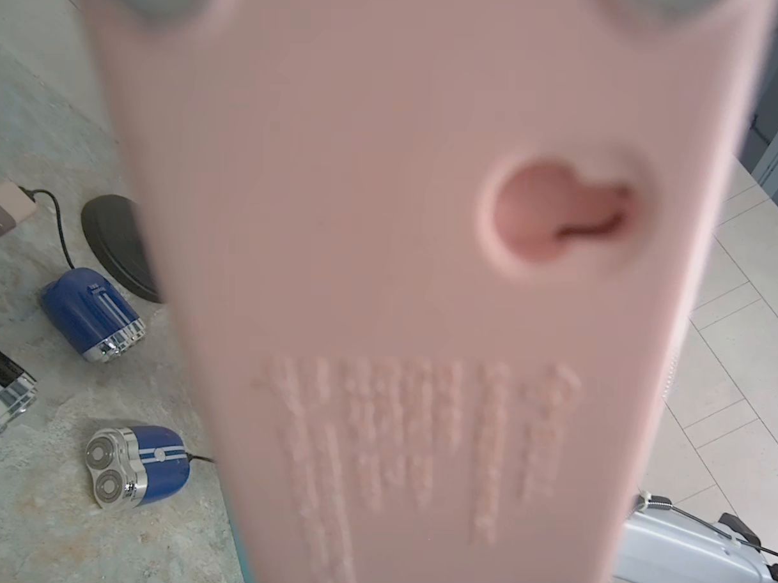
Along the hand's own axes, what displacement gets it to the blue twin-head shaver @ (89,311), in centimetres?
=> left by 26.1 centimetres, down by 4.7 centimetres and forward by 23.3 centimetres
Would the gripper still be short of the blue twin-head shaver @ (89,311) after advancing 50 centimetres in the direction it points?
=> nope
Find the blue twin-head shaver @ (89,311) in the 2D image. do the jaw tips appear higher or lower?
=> lower
